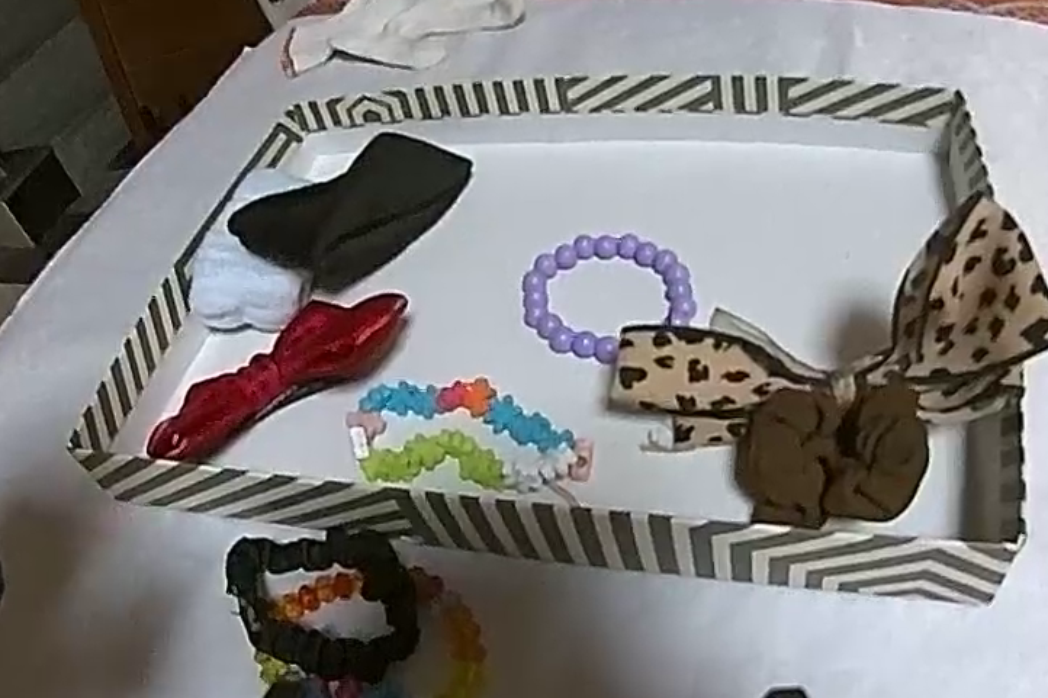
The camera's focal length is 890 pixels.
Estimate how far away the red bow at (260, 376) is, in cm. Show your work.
True span ≈ 10.7 cm
Endpoints: (149, 434), (407, 301)
Span in pixels = √((407 − 149)² + (434 − 301)²) = 290 px
Distance from the camera = focal length × true span ÷ span in pixels = 890 × 10.7 ÷ 290 = 32.8 cm
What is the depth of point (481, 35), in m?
0.51
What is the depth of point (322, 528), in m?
0.30
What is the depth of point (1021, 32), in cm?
41.2
